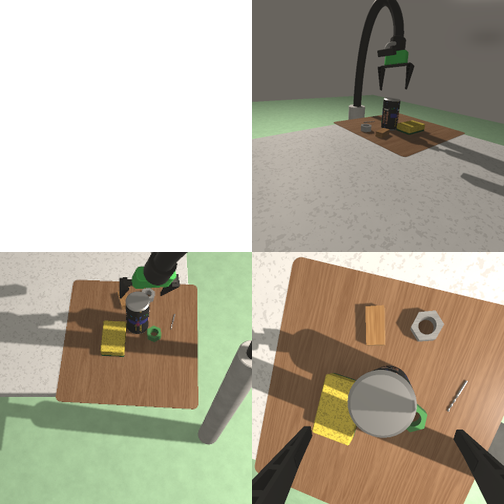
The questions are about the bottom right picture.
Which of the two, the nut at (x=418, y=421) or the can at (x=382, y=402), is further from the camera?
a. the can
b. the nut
b
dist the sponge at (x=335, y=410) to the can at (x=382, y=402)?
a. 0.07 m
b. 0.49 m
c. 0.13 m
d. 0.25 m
c
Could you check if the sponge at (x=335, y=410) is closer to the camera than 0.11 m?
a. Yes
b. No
b
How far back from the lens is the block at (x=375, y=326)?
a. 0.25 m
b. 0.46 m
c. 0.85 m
a
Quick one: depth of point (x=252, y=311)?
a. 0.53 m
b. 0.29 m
b
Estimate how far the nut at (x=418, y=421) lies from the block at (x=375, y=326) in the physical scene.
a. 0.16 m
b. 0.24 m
a
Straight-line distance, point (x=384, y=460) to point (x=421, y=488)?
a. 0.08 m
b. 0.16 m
a
